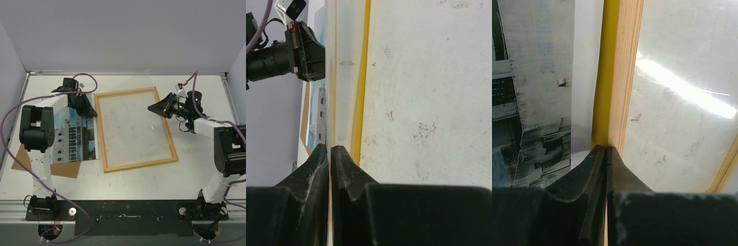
* **farther target (the surface at <475, 132>, the surface at <274, 138>):** the surface at <274, 138>
* **measured depth of the surface at <366, 176>:** 0.091 m
* **the surface at <474, 132> depth:** 0.224 m
* **the surface at <451, 31> camera range:** 0.245 m
* **distance from camera to the surface at <458, 168>:** 0.239 m
* **the surface at <274, 138>–the surface at <427, 39> distance:** 0.697 m
* **camera range to the surface at <427, 39>:** 0.274 m
